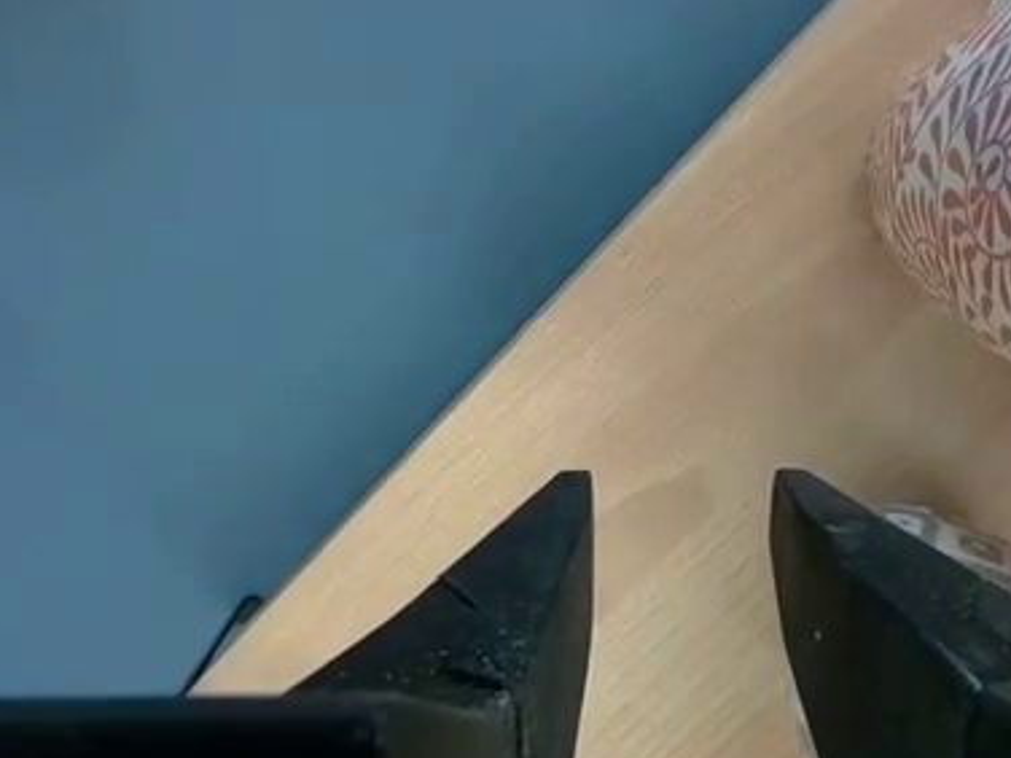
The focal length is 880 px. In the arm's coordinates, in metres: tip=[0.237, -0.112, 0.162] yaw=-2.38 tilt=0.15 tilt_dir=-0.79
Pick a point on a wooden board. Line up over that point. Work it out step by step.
Wooden board: pixel (703, 401)
Where the gripper would land: (665, 340)
Error right in the picture: about 0.011 m
Error up in the picture: about -0.017 m
Picture right, in the arm's axes = (cos(yaw), sin(yaw)) = (cos(-2.38), sin(-2.38)) = (-0.724, -0.690)
Picture up, in the arm's axes = (-sin(yaw), cos(yaw)) = (0.690, -0.724)
Move = error right * picture right + error up * picture up = 0.011 * (-0.724, -0.690) + (-0.017) * (0.690, -0.724) = (-0.020, 0.005) m
Goal = tip + move = (0.237, -0.112) + (-0.020, 0.005) = (0.217, -0.107) m
Distance to move = sqrt((-0.020)^2 + 0.005^2) = 0.021 m
Lined up before the move (within 0.02 m)? 0.021 >= 0.02, so no
